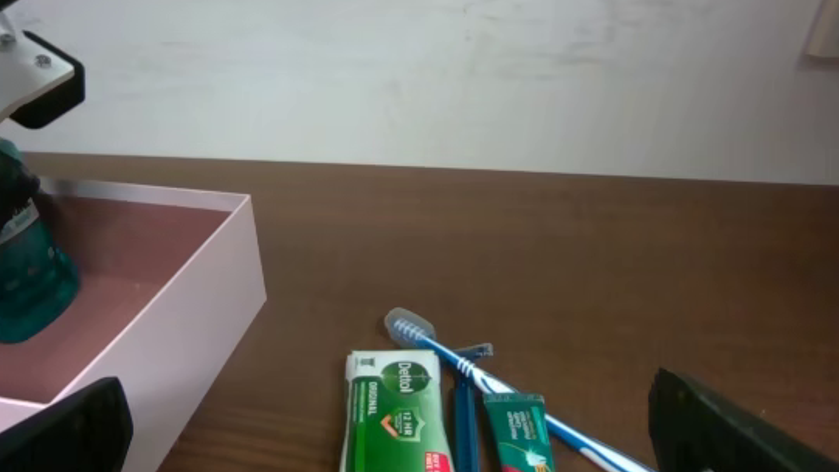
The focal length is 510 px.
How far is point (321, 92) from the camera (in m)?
0.603
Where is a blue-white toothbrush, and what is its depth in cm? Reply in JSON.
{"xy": [411, 331], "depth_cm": 33.3}
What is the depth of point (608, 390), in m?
0.314
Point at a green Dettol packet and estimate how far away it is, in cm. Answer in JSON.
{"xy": [397, 468], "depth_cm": 23.7}
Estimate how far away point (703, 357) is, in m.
0.337
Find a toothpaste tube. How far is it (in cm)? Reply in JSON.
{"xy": [515, 409], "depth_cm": 28.0}
